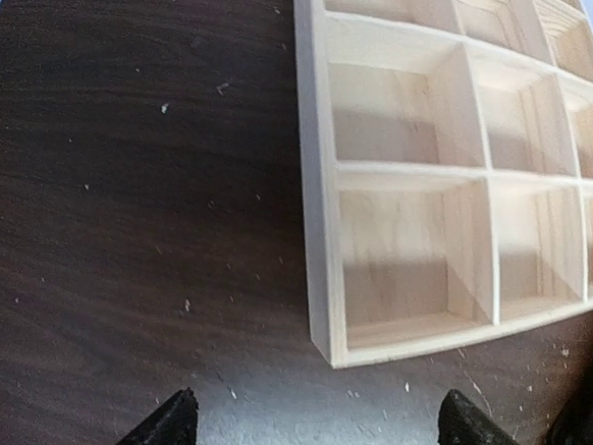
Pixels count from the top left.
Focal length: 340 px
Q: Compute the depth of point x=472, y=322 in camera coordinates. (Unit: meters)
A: 0.167
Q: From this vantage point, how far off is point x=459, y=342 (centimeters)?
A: 15.0
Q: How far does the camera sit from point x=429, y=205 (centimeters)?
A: 20.5
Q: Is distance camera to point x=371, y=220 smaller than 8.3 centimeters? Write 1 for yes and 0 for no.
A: 0
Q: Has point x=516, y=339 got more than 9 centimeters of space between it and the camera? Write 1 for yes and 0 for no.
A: 1
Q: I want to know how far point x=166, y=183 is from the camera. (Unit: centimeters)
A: 18.3
